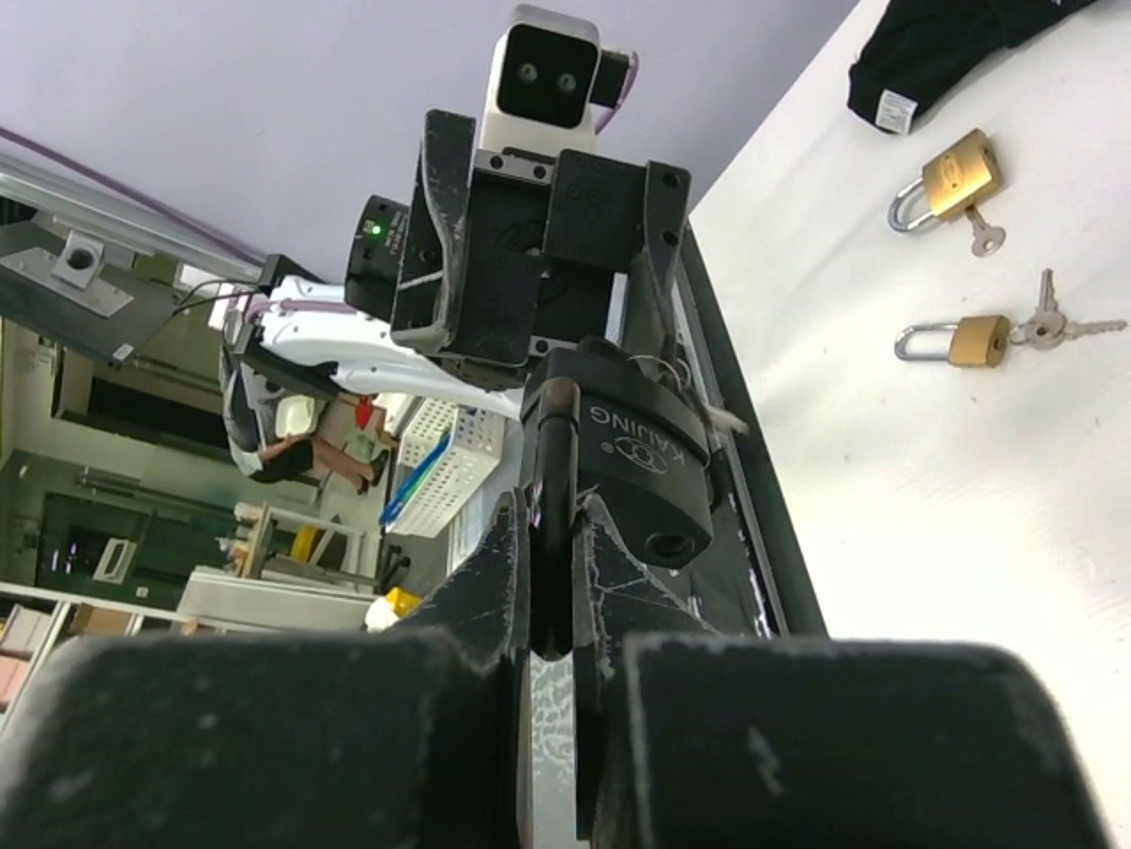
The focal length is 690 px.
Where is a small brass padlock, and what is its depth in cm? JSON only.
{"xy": [979, 336], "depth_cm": 39.2}
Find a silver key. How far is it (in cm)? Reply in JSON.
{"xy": [986, 237], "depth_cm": 42.4}
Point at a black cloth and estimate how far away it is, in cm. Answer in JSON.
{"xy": [925, 45], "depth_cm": 48.5}
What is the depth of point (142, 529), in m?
4.512
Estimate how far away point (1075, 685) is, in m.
0.313
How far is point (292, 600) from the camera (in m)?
3.638
